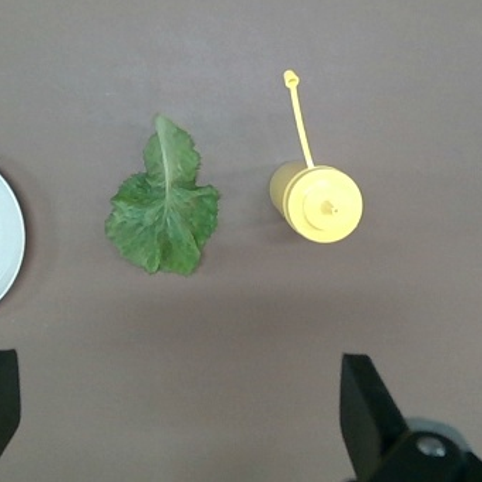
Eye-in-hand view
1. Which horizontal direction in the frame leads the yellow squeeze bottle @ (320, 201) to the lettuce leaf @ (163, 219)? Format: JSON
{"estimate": "left"}
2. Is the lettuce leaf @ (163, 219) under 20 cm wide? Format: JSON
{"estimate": true}
